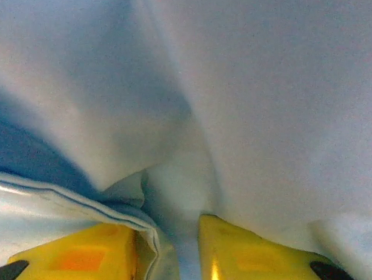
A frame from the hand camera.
Q: Of the jacket at (x=285, y=60) and the spot at (x=155, y=174), which one is farther from the camera?
1: the spot at (x=155, y=174)
2: the jacket at (x=285, y=60)
A: 1
Q: Distance from camera to the spot at (x=306, y=50): does it exceed 9 cm?
1: No
2: Yes
A: 1
Q: Which is closest to the camera between the spot at (x=86, y=224) and the spot at (x=207, y=88)?
1: the spot at (x=207, y=88)
2: the spot at (x=86, y=224)
A: 1
Q: Depth of the spot at (x=56, y=24) from the viewer?
1: 6.1 cm
2: 2.8 cm
A: 1
Q: depth of the spot at (x=23, y=86)
1: 6.5 cm
2: 10.7 cm
3: 17.5 cm
A: 1
Q: The spot at (x=101, y=188) — depth?
1: 2.4 cm
2: 8.1 cm
3: 4.4 cm
4: 1.3 cm
A: 2
Q: Compute the norm of the vector from the jacket at (x=285, y=60) to the spot at (x=23, y=86).
1: 2.9 cm
2: 5.9 cm
A: 2
Q: I want to know how far the spot at (x=207, y=88) is from the spot at (x=155, y=174).
1: 3.2 cm
2: 1.7 cm
3: 0.9 cm
4: 6.1 cm
A: 1
